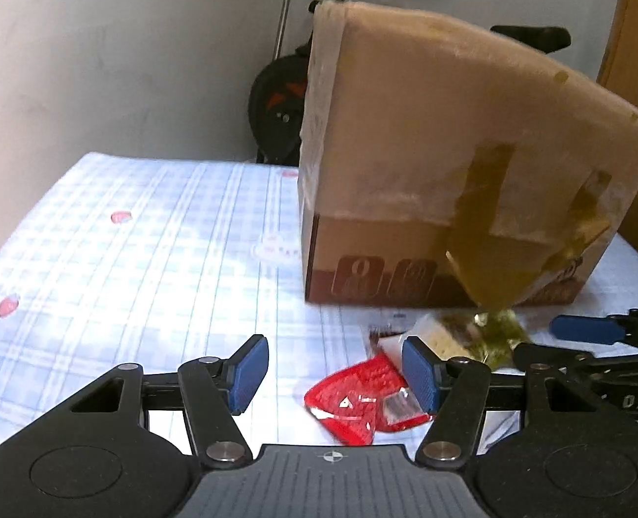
| 3D distance between the spot at (399, 418) and the spot at (482, 257) (mm) | 137 |
| which farther the spot at (475, 214) vs the spot at (188, 188) | spot at (188, 188) |
| the spot at (519, 253) camera distance (mm) | 262 |
| the spot at (337, 335) observed depth (mm) | 285 |
| distance camera to the spot at (482, 257) (mm) | 264 |
| camera depth of the spot at (399, 418) (mm) | 225 |
| depth reading for the spot at (534, 281) (mm) | 267 |
